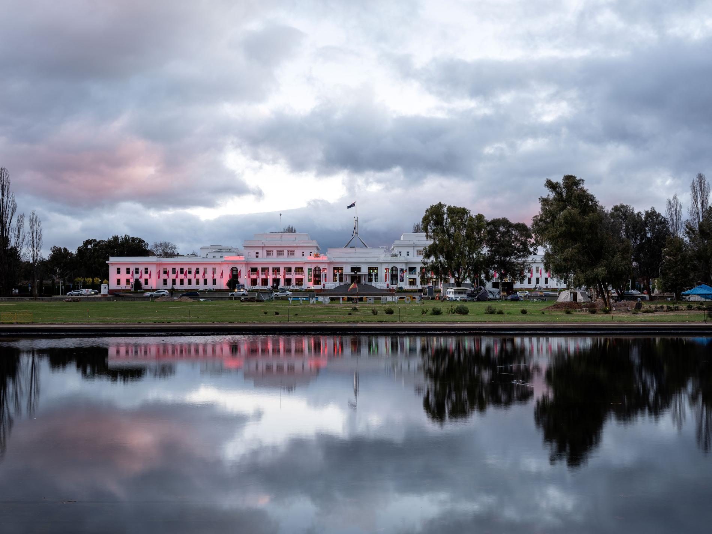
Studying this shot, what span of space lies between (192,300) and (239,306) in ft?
57.0

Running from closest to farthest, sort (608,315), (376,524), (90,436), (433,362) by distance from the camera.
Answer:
1. (376,524)
2. (90,436)
3. (433,362)
4. (608,315)

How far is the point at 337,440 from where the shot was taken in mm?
9172

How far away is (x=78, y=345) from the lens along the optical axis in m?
23.6

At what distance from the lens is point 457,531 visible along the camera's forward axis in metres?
6.08

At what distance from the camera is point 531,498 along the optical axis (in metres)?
6.85

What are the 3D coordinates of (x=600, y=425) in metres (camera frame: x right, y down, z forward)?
(4.29, 2.79, 9.97)

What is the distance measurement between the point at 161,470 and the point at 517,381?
944 centimetres

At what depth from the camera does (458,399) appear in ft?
40.1

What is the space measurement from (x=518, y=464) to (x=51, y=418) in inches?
338

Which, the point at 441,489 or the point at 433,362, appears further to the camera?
the point at 433,362

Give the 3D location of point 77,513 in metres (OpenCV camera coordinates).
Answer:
(-3.21, 2.84, 6.53)

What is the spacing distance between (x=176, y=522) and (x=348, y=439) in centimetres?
351

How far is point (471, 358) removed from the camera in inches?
740

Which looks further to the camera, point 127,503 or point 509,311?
point 509,311

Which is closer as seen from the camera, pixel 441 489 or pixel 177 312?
pixel 441 489

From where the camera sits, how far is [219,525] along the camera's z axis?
6188 mm

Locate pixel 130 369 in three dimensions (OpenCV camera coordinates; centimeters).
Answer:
(-666, 303, 1675)

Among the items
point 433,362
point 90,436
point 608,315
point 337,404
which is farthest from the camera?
point 608,315

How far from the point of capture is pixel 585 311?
44625mm

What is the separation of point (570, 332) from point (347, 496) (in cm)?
2416

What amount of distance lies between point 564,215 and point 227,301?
4245cm

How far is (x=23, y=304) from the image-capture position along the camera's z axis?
195ft
